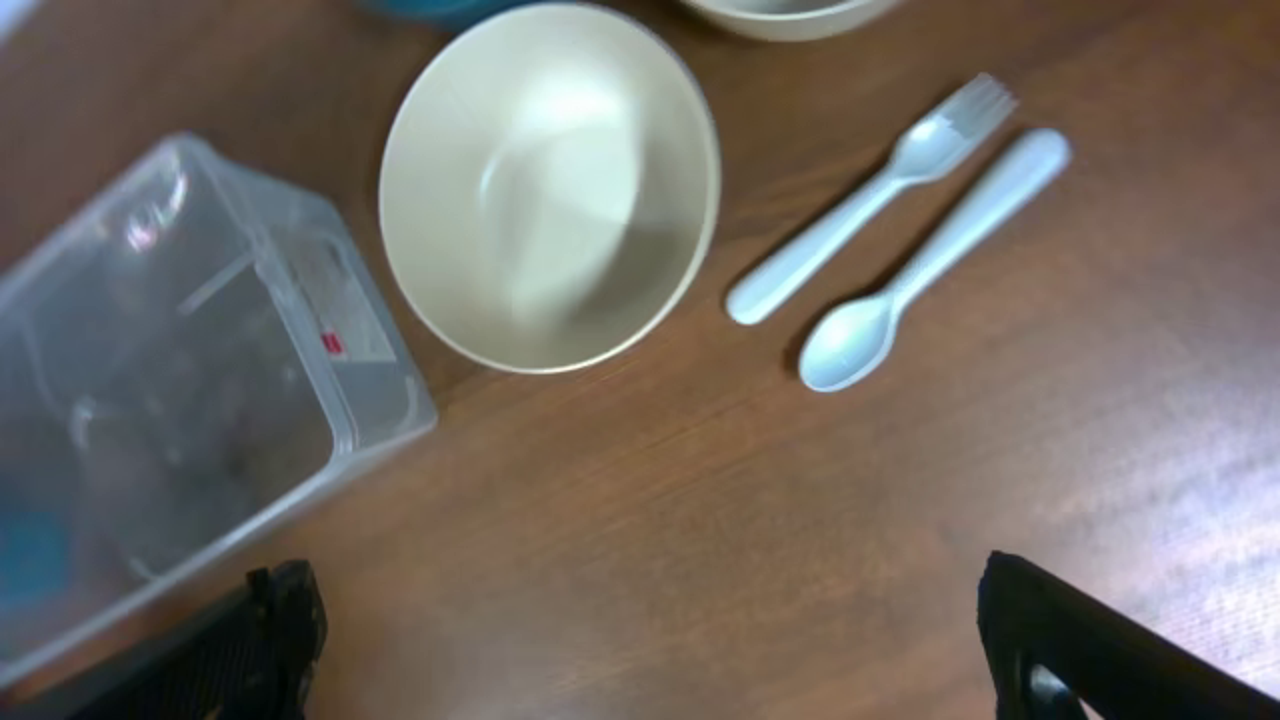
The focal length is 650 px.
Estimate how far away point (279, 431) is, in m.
0.427
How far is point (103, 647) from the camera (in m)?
0.480
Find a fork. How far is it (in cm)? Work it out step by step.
Position in the image: (949, 133)
Edge pixels: (737, 319), (1003, 86)
Span in the image = √((1003 - 737)² + (319 - 86)²) = 354 px
Physical span ≈ 16.6 cm
Distance from the camera = focal length · physical span / span in the image = 650 · 16.6 / 354 = 30.5 cm
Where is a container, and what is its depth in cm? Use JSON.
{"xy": [211, 381], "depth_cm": 44.1}
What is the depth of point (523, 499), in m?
0.382
